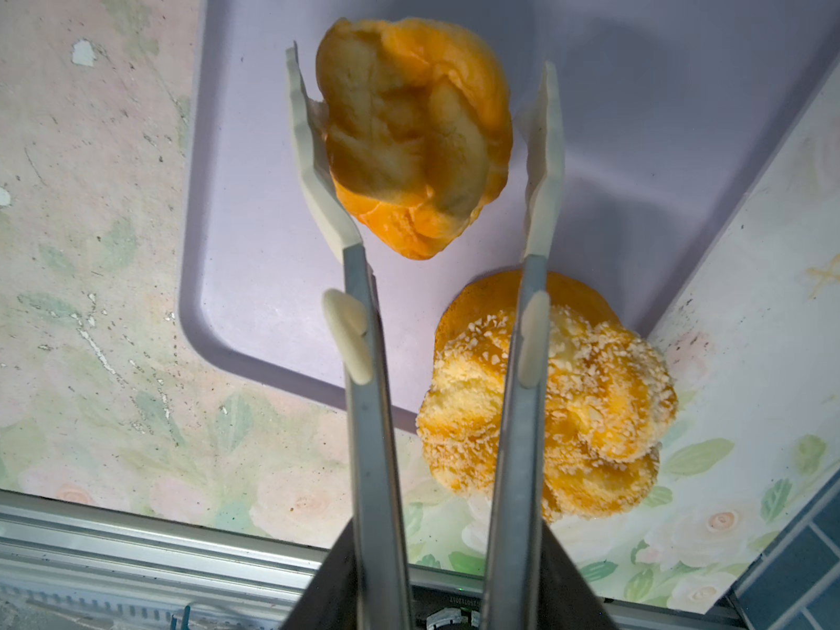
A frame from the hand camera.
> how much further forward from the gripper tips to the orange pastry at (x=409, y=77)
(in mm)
About 75 mm
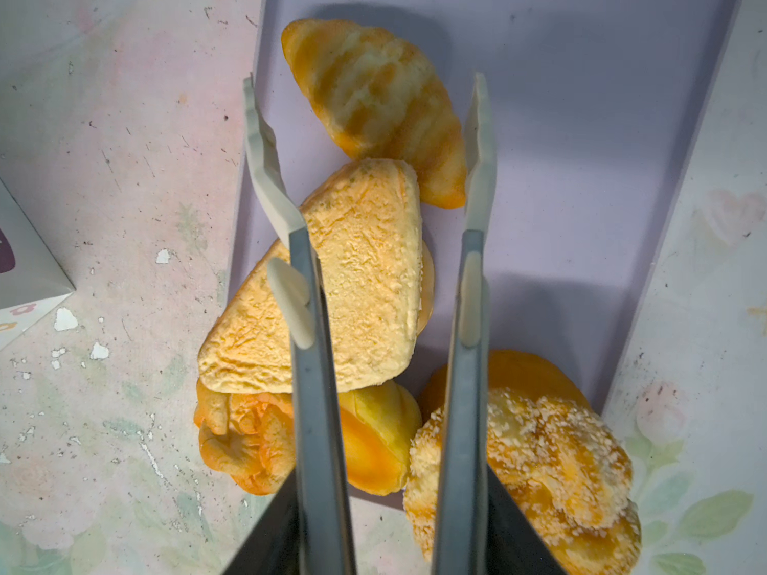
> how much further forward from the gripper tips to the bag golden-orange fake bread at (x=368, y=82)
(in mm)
About 146 mm
